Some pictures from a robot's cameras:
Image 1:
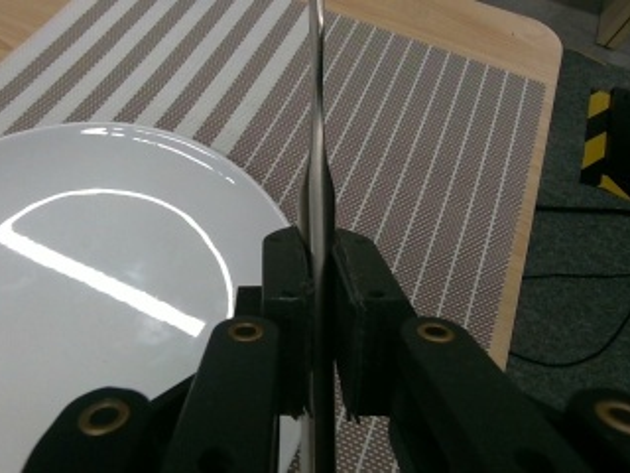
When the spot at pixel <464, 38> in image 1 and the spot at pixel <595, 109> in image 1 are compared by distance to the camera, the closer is the spot at pixel <464, 38> in image 1.
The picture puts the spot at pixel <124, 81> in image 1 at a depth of 0.237 m.
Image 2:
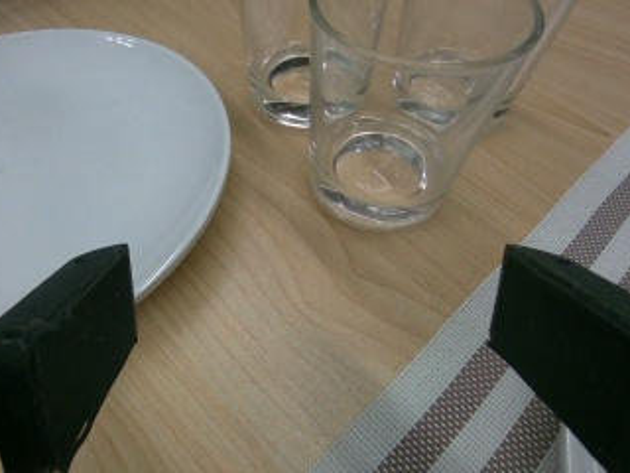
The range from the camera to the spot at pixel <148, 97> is 0.216 m.
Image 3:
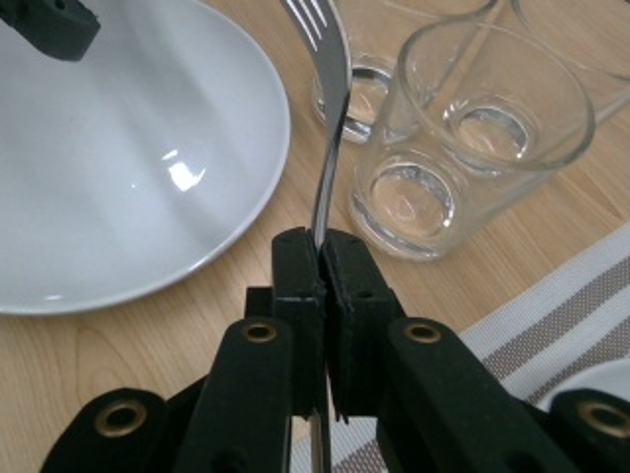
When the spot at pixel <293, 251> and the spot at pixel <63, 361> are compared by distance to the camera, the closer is the spot at pixel <293, 251>.
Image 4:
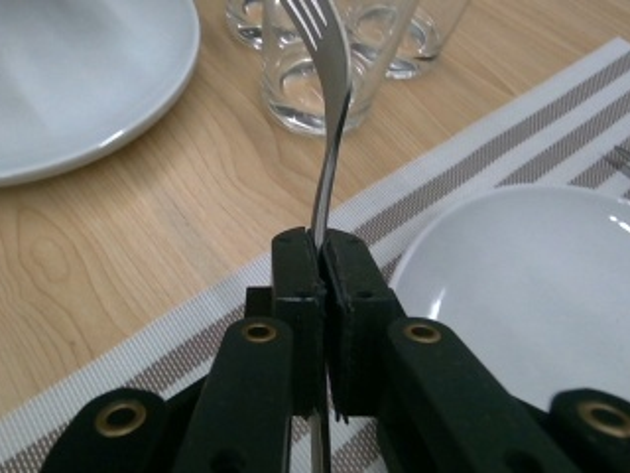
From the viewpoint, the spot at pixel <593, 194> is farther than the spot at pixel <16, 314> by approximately 0.060 m.
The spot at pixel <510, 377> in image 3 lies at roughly 0.199 m from the camera.
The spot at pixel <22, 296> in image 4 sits 0.166 m from the camera.
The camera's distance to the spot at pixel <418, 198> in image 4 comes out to 0.227 m.
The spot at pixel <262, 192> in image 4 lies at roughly 0.212 m from the camera.
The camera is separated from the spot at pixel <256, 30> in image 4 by 0.263 m.
